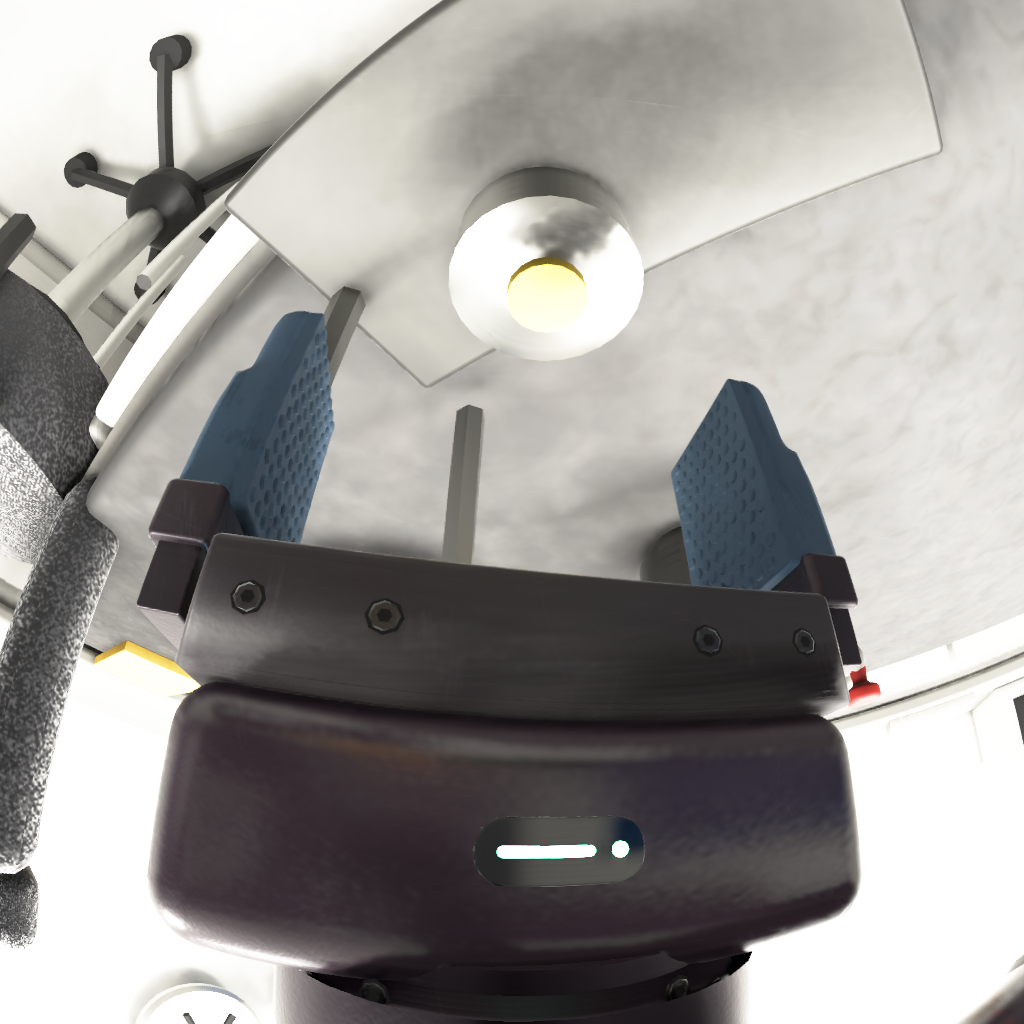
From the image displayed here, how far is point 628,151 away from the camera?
0.532ft

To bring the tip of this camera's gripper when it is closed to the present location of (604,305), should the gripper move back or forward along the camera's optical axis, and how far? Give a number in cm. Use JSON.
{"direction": "forward", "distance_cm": 5.1}

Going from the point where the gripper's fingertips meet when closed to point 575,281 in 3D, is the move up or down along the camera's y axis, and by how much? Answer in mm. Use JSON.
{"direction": "up", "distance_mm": 49}

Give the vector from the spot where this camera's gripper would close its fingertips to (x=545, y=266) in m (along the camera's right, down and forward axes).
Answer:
(0.009, -0.053, 0.033)

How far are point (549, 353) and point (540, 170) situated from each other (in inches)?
2.82

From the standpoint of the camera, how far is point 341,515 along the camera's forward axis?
0.399 metres

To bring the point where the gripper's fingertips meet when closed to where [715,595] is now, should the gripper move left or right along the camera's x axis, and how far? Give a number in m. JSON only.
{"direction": "right", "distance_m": 0.027}

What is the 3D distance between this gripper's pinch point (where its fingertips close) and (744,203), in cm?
14.0

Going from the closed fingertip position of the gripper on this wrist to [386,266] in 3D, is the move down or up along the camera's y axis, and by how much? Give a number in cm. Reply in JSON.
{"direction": "up", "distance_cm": 7.6}

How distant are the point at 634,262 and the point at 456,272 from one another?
0.062 m

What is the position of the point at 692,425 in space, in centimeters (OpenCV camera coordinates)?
(11.2, -5.4, 31.4)

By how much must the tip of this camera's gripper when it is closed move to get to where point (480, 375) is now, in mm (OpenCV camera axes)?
(-20, -48, 159)

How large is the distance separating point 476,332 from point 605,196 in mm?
71

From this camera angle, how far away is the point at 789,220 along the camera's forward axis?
0.652ft

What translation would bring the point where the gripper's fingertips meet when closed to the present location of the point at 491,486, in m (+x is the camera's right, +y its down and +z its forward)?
(-0.016, 0.010, 0.239)

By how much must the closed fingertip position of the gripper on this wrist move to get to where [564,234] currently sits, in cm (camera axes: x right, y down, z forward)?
(1.5, -6.3, 2.9)

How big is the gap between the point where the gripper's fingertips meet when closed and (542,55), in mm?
127

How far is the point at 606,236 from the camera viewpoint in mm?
158

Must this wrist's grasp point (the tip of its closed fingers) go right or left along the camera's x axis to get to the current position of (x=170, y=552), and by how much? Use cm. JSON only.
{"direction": "left", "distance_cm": 5.4}

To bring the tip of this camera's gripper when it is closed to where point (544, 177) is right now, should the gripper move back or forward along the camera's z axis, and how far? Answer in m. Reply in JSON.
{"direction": "forward", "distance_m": 0.033}
